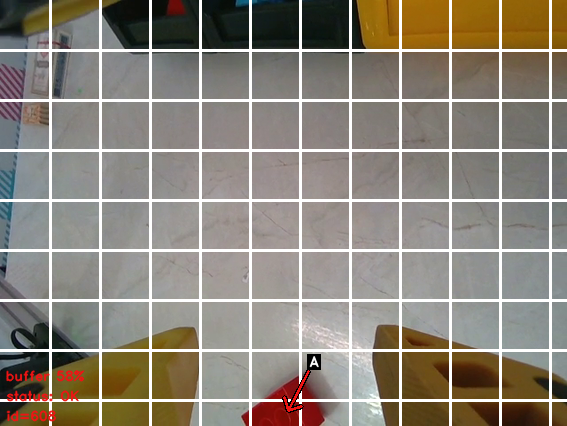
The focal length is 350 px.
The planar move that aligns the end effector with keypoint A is 0.2 inches right and 5.5 inches down.
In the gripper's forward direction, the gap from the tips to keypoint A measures 3.0 inches.
